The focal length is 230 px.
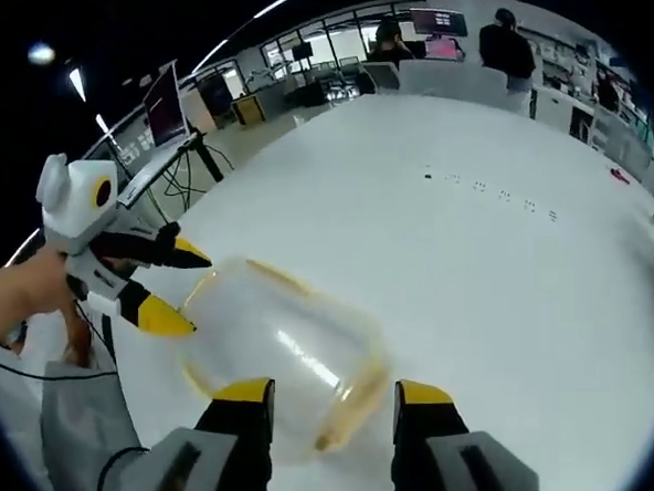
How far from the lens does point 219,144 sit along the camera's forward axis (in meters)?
3.622

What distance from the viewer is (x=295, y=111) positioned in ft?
12.424

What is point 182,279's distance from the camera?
1.110ft

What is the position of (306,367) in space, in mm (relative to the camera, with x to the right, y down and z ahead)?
(-19, 111, 192)

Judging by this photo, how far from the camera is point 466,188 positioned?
0.964 ft

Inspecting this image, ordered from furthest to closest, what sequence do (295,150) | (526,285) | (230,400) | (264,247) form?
(295,150) → (264,247) → (526,285) → (230,400)

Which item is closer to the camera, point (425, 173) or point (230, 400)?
point (230, 400)

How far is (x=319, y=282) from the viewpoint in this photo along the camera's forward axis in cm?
25.4

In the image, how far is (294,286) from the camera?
0.260 m

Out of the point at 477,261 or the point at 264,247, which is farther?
the point at 264,247

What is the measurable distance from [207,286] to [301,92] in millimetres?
4478

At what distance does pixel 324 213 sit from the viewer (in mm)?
335

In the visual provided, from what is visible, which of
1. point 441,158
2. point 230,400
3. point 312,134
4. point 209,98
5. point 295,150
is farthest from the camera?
point 209,98

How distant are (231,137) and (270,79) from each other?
1449 millimetres

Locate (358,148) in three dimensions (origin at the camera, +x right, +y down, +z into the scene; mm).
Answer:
(65, -205, 459)

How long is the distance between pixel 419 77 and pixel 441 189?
71.7cm

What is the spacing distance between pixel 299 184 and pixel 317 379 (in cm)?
33.2

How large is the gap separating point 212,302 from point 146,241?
13.1cm

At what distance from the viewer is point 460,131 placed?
43.3 centimetres

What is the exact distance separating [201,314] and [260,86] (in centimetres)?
481.6

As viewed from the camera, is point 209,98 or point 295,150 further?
point 209,98

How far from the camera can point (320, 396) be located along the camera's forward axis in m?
0.170

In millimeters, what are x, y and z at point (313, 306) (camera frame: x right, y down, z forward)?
(-14, 63, 235)
